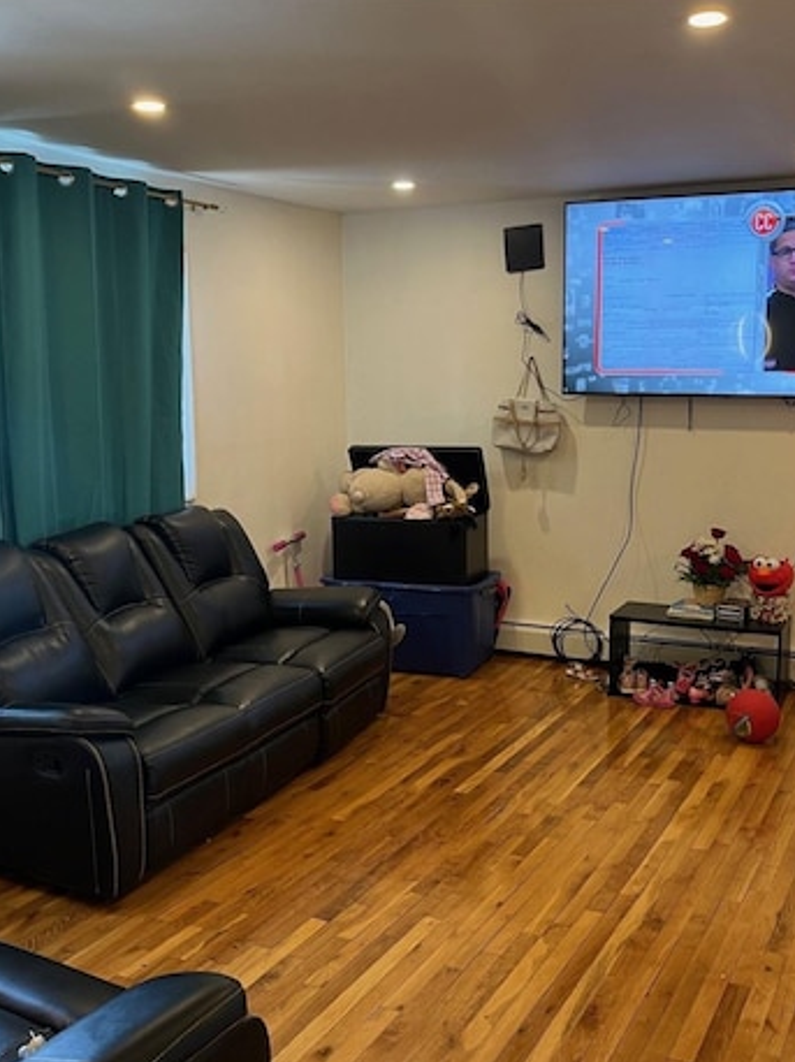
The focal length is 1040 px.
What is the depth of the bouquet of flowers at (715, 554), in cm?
480.1
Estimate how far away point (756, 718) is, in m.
4.238
